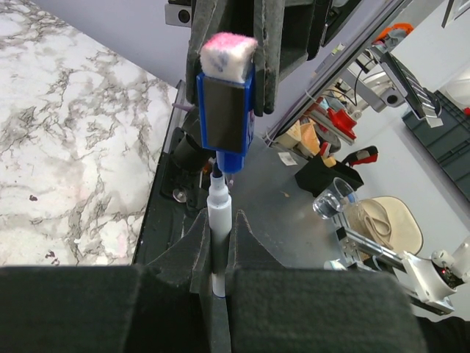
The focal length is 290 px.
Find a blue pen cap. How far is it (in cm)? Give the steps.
Position in the image: (225, 102)
Edges: (200, 121), (253, 121)
Apparent size = 253 - 200 = 53 px
Physical size ≈ 1.4 cm
Distance = focal length * physical size / apparent size = 290 * 1.4 / 53 = 7.7 cm
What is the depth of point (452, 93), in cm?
226.2
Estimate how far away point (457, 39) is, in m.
2.393
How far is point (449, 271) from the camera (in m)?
0.794
